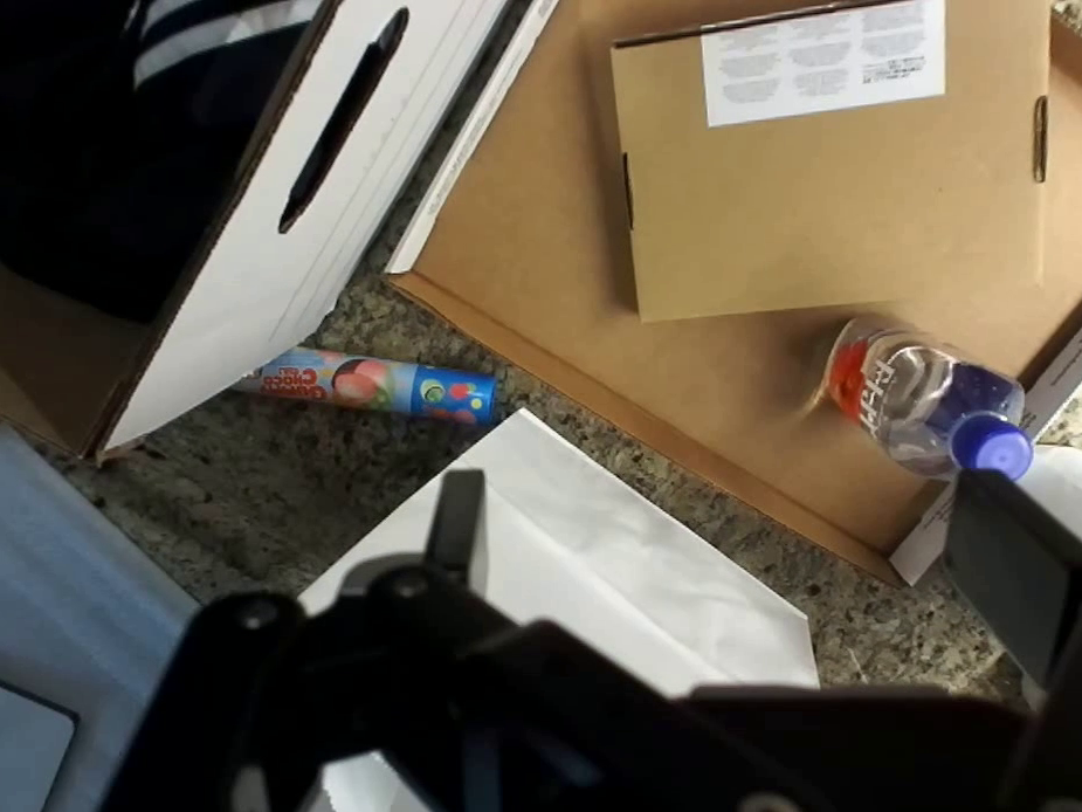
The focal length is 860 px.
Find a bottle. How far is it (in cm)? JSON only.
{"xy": [922, 404], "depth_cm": 43.9}
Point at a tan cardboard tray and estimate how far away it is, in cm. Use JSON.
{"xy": [536, 234], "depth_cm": 54.7}
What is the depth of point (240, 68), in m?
0.369
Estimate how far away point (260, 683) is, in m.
0.095
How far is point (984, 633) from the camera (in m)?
0.631
